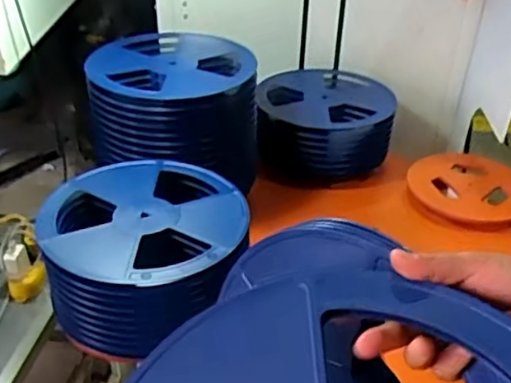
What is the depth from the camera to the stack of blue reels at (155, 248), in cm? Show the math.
Opposite edges: (35, 237), (248, 237)
Real size across the line of sight ≈ 34.3 cm
Size in pixels = 248 - 35 = 213 px
Focal length ≈ 620 px
Depth = focal length * real size / size in pixels = 620 * 34.3 / 213 = 99.8 cm
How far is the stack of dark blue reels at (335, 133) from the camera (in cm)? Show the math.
Opposite edges: (257, 126), (393, 126)
Real size across the line of sight ≈ 31.0 cm
Size in pixels = 393 - 257 = 136 px
Depth = focal length * real size / size in pixels = 620 * 31.0 / 136 = 141.3 cm
